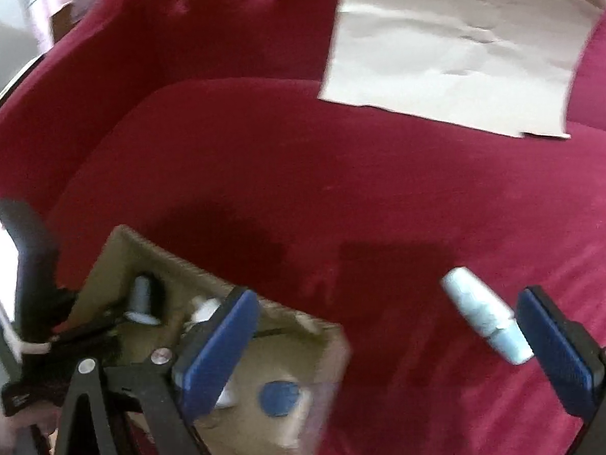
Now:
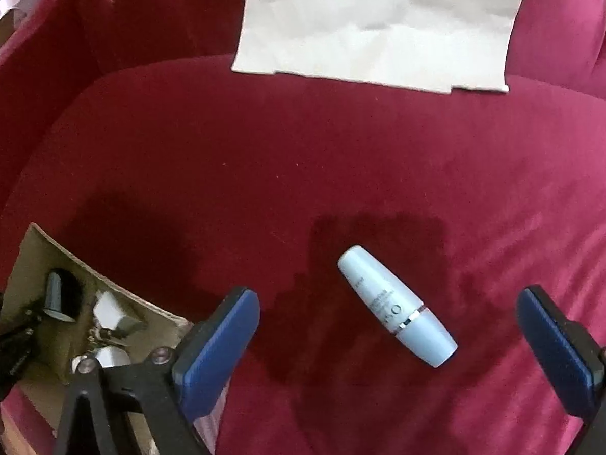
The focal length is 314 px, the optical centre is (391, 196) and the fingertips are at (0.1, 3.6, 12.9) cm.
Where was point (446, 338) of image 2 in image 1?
[527, 342]
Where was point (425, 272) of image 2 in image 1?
[505, 289]
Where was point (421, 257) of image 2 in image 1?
[502, 277]
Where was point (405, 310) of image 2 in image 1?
[497, 320]
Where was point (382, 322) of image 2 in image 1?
[476, 329]
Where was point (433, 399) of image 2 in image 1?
[512, 393]
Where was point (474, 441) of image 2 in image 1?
[540, 429]
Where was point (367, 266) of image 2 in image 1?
[470, 282]
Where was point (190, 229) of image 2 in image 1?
[292, 242]
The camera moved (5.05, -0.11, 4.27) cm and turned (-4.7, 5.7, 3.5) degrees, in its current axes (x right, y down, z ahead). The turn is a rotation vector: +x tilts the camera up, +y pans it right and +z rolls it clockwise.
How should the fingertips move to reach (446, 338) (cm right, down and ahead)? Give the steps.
Match in image 1: (527, 342)
Lens distortion: too large to triangulate
Depth ≈ 16.5 cm
Right of the camera ≈ 3.2 cm
Down from the camera ≈ 8.1 cm
Offset = (right, down, depth) − fingertips = (3.2, 8.1, 16.5) − (0.1, 3.6, 12.9) = (3.1, 4.5, 3.6) cm
Would closing now pinch that exact spot? no
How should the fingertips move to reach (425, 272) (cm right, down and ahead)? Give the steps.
Match in image 1: (505, 289)
Lens distortion: too large to triangulate
Depth ≈ 20.5 cm
Right of the camera ≈ 2.3 cm
Down from the camera ≈ 5.1 cm
Offset = (right, down, depth) − fingertips = (2.3, 5.1, 20.5) − (0.1, 3.6, 12.9) = (2.2, 1.5, 7.6) cm
Would closing now pinch that exact spot? no
